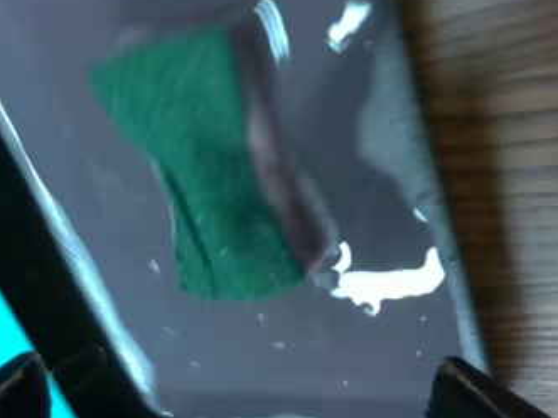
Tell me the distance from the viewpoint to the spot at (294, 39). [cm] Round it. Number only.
17
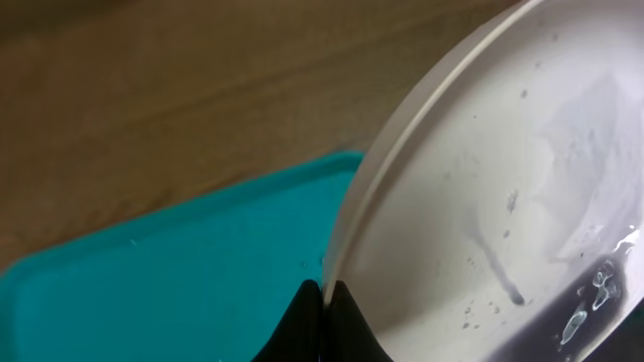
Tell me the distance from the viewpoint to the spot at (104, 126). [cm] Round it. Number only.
34
